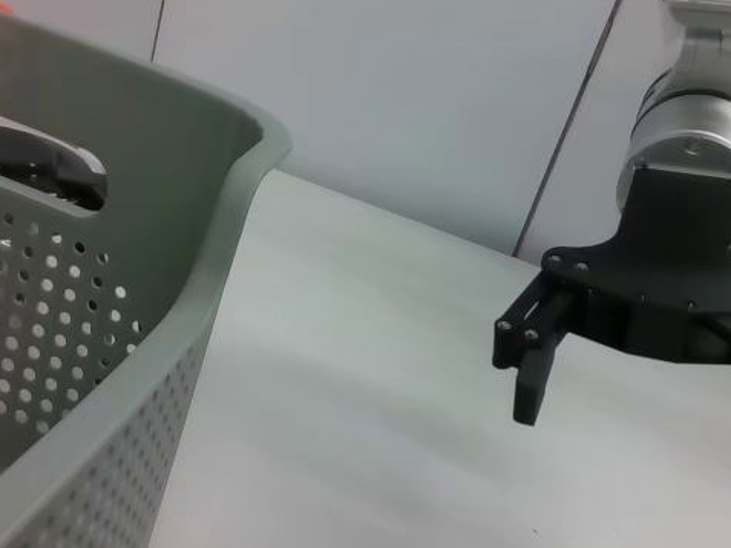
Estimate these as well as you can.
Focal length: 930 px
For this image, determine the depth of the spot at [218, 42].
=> 34.7 in.
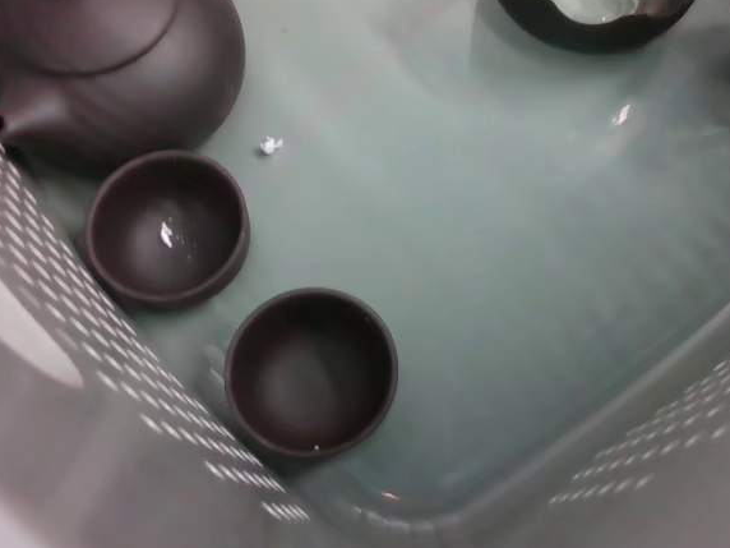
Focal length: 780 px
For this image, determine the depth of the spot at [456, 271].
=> 9.9 in.
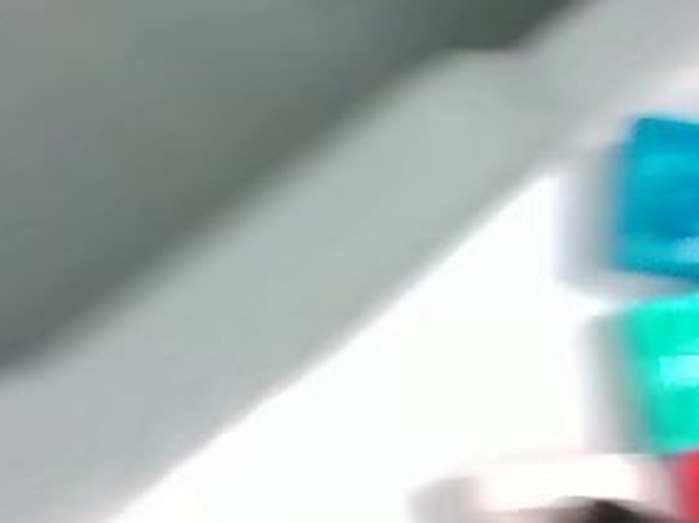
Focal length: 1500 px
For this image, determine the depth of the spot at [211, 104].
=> 12.2 in.
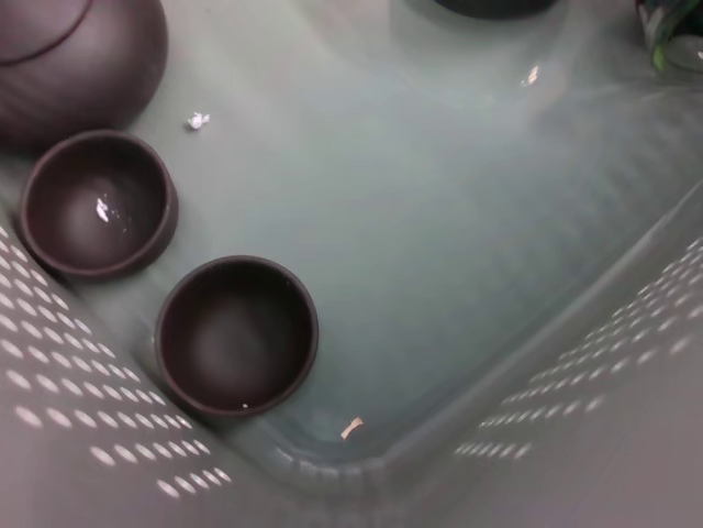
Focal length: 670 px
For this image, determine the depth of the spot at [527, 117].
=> 9.5 in.
